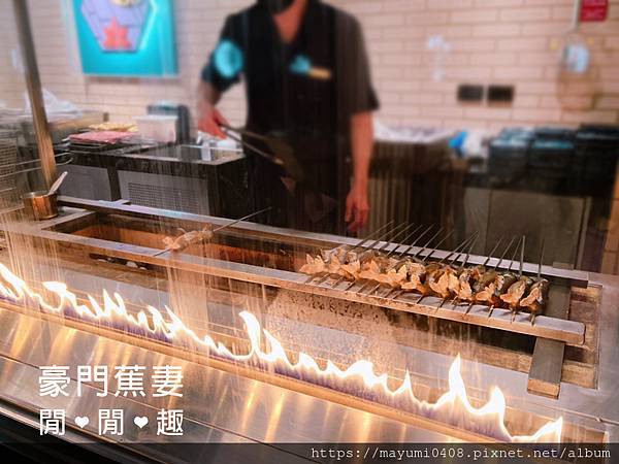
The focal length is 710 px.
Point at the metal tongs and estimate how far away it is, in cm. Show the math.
Pixel: (273, 145)
Edge pixels: (220, 124), (304, 173)
Size in pixels = √((304 - 220)² + (173 - 124)²) = 97 px
True size ≈ 26.3 cm
Distance from the camera = focal length × true size / size in pixels = 710 × 26.3 / 97 = 192.5 cm
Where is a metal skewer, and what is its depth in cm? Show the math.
Pixel: (223, 227)
Edge pixels: (153, 256), (270, 206)
Size in pixels = √((270 - 153)² + (256 - 206)²) = 127 px
True size ≈ 35.7 cm
Distance from the camera = focal length × true size / size in pixels = 710 × 35.7 / 127 = 199.6 cm
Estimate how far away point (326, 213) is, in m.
1.971
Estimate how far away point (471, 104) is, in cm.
129.3
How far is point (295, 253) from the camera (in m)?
1.884
